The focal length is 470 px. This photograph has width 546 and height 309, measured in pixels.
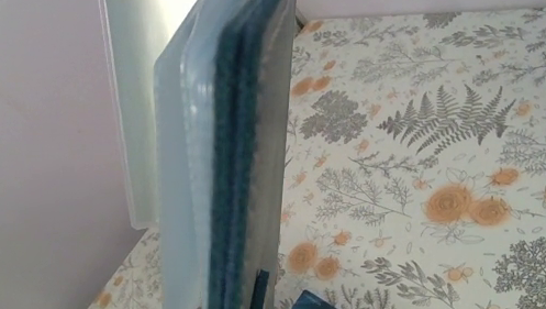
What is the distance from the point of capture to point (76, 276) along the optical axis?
2.623 feet

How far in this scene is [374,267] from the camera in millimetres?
487

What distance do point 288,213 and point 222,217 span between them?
558mm

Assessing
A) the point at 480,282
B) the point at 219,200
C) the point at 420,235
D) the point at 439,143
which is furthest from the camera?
the point at 439,143

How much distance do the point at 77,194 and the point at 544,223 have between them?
26.21 inches

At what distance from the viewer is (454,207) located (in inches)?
18.74

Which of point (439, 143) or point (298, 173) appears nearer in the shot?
point (439, 143)

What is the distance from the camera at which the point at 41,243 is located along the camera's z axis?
29.71 inches

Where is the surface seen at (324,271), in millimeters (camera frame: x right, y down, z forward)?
(56, 129, 522)

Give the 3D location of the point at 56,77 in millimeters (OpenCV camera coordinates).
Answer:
(-341, -121, 720)

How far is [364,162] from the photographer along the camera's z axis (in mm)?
591

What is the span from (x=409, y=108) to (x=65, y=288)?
0.638 meters

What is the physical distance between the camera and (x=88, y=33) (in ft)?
2.411

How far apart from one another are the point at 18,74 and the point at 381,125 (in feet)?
1.756

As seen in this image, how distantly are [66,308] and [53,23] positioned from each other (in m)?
0.488

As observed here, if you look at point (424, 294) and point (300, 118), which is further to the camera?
point (300, 118)

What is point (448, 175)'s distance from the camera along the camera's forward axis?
1.651 feet

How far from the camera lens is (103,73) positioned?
29.89 inches

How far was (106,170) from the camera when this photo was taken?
2.600 feet

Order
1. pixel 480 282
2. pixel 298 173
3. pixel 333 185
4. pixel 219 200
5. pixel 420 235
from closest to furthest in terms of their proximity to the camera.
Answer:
1. pixel 219 200
2. pixel 480 282
3. pixel 420 235
4. pixel 333 185
5. pixel 298 173

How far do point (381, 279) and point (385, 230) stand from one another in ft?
0.189

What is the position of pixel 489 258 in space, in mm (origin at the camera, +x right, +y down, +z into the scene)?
(186, 91, 422)

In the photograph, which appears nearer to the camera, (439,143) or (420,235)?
(420,235)
